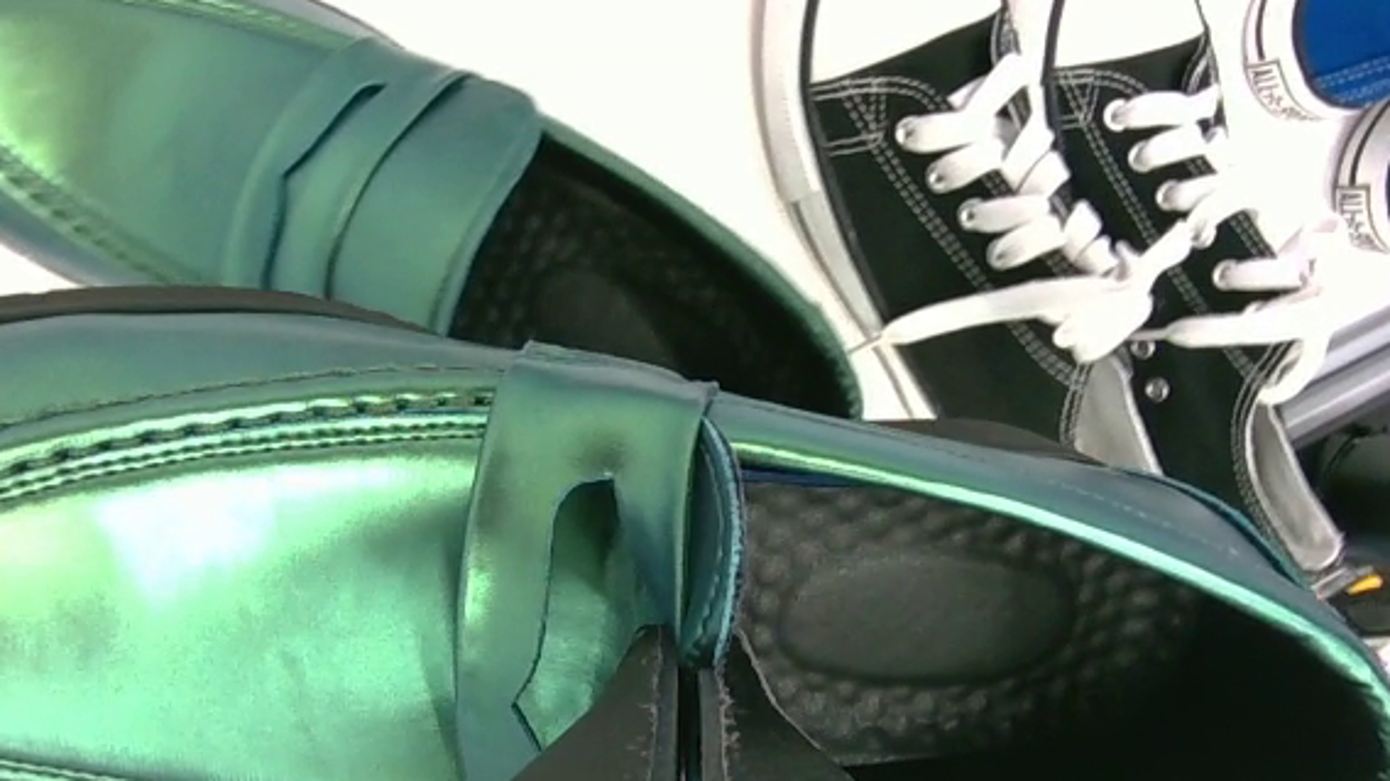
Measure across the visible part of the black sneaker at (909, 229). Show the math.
Physical span ≈ 8.4 cm
Endpoints: (825, 270), (1059, 159)
Span in the image = √((1059 - 825)² + (270 - 159)²) = 259 px
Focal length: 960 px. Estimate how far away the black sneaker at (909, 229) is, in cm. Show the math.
Depth = focal length · physical span / span in the image = 960 · 8.4 / 259 = 31.1 cm
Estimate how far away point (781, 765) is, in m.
0.090
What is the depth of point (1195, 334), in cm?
33.0
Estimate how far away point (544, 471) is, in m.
0.130
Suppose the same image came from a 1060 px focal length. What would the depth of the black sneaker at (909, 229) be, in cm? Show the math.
Depth = focal length · physical span / span in the image = 1060 · 8.4 / 259 = 34.4 cm
